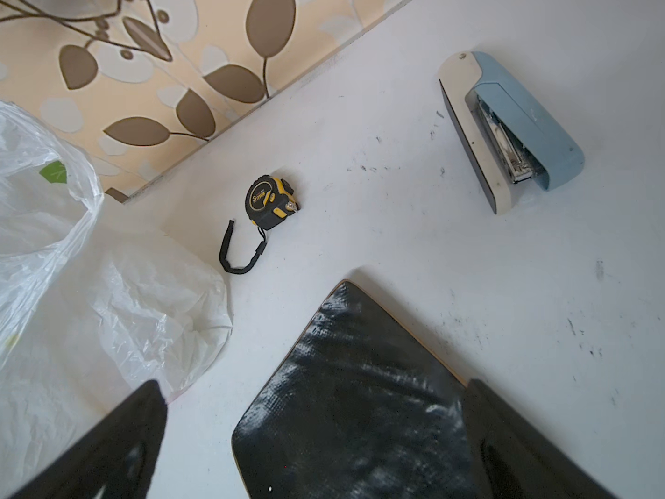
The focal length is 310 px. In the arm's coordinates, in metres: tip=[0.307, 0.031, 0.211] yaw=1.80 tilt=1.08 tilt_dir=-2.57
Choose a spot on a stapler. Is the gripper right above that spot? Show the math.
Stapler: at (518, 145)
Going straight down, the gripper lands at: (443, 403)
Gap right in the picture ≈ 0.099 m
Gap up in the picture ≈ 0.173 m
Picture right, in the arm's axes = (cos(yaw), sin(yaw)) = (cos(1.80), sin(1.80)) = (-0.227, 0.974)
Picture up, in the arm's axes = (-sin(yaw), cos(yaw)) = (-0.974, -0.227)
Move = gap right × picture right + gap up × picture up = 0.099 × (-0.227, 0.974) + 0.173 × (-0.974, -0.227) = (-0.191, 0.057) m
New position = tip + move = (0.307, 0.031) + (-0.191, 0.057) = (0.116, 0.088) m
Length of the move = √((-0.191)² + 0.057²) = 0.199 m
Lined up (within 0.02 m)? 0.199 ≥ 0.02, so no
